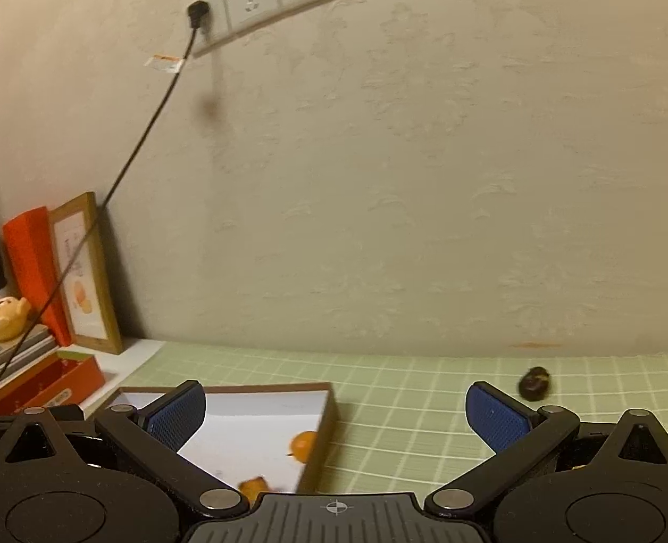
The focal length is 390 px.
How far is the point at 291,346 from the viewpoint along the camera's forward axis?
640 millimetres

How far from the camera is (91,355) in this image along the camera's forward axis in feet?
2.00

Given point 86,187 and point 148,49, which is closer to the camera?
point 148,49

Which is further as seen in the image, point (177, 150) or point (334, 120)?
point (177, 150)

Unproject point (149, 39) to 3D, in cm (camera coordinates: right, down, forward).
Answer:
(-31.9, -40.6, 55.3)

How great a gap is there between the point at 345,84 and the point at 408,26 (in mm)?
110

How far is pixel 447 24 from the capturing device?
384 millimetres

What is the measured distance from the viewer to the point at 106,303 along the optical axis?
73.4cm

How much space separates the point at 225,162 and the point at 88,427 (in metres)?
0.55

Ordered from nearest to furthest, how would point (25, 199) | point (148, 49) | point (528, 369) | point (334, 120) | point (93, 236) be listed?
point (528, 369), point (334, 120), point (148, 49), point (93, 236), point (25, 199)

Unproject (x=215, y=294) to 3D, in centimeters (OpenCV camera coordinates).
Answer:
(-20.6, 3.9, 67.5)

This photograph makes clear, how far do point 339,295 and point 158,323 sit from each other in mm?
439

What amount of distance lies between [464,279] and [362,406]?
0.20 metres

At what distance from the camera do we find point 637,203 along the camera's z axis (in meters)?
0.36

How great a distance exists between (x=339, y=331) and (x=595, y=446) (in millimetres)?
524

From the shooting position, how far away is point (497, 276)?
46.4 cm

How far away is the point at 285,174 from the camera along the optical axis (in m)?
0.54

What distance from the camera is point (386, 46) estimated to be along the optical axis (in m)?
0.42

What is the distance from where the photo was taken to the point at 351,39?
436 mm

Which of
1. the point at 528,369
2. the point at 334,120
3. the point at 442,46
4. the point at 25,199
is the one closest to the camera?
the point at 442,46

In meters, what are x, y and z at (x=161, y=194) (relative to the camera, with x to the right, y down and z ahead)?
(-0.306, -0.139, 0.655)

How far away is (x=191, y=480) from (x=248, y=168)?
0.54 meters

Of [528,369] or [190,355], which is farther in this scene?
[190,355]
